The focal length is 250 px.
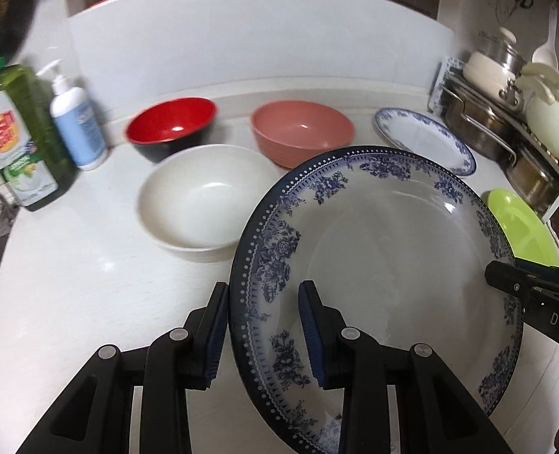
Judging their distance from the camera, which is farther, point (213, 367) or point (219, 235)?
point (219, 235)

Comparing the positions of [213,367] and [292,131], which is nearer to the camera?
[213,367]

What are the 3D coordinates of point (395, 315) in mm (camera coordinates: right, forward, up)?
(73, 134, -55)

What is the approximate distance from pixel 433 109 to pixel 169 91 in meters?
0.581

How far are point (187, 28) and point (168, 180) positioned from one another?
23.6 cm

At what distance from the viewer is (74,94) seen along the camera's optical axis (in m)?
0.200

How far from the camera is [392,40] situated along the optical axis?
1.106 ft

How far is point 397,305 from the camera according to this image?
5.43 inches

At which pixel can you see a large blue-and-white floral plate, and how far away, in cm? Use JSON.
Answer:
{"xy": [387, 257], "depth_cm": 15.3}

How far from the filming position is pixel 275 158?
26.7 centimetres

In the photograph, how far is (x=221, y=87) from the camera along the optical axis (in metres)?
0.335

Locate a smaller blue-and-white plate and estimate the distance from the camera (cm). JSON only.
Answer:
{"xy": [422, 138], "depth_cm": 38.7}

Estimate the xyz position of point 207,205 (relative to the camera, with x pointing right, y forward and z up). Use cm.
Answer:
(-7.3, 24.4, 2.2)

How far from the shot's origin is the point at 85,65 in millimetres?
212

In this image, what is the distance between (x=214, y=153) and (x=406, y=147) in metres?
0.291

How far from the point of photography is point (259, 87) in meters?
0.352

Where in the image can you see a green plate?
[519,222]

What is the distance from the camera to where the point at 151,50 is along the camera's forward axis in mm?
247

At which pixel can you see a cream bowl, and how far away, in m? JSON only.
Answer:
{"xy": [203, 198], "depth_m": 0.243}

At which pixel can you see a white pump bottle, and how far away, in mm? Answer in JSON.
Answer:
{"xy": [75, 122], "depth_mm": 219}

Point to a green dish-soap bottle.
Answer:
[19, 134]

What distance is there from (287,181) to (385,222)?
7.6 centimetres

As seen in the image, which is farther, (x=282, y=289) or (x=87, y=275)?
(x=87, y=275)
